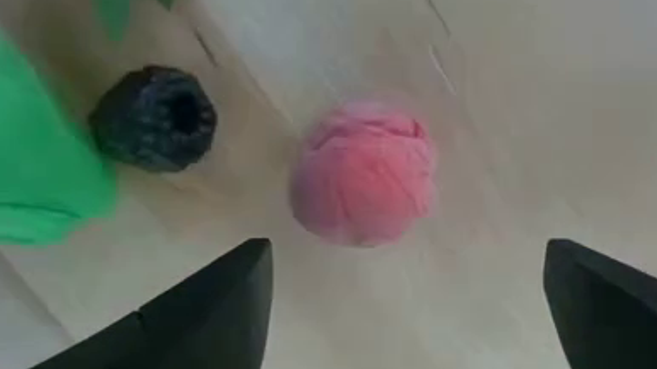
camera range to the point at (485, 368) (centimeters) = 14
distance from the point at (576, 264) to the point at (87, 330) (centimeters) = 13
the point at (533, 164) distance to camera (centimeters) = 12
